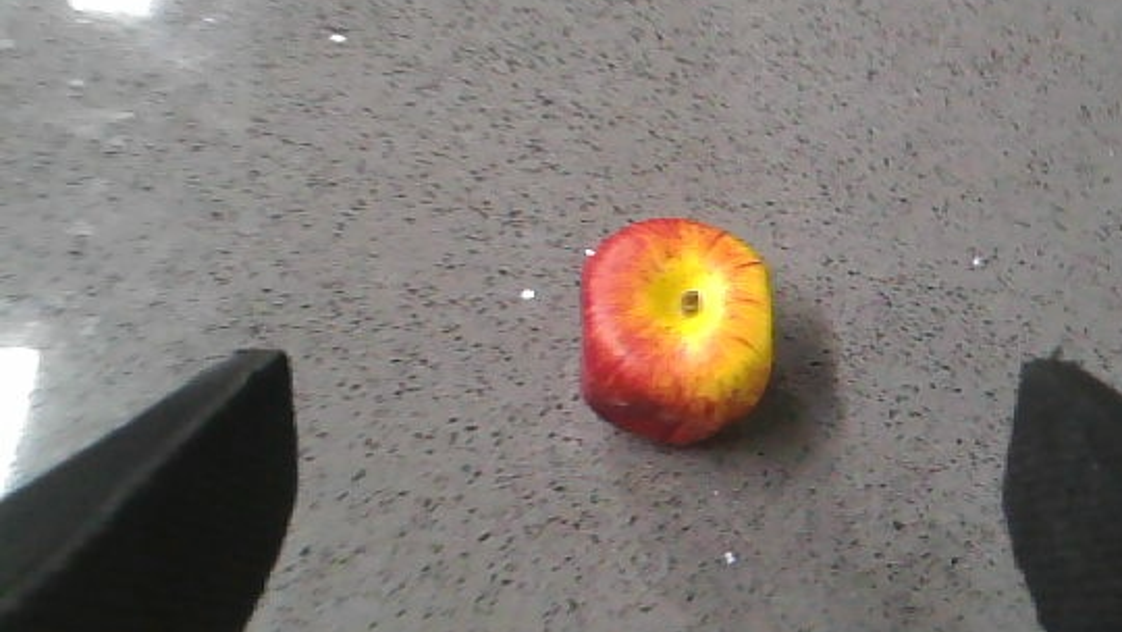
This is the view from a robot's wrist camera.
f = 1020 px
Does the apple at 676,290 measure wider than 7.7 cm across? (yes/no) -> No.
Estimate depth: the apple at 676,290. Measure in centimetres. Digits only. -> 32.2
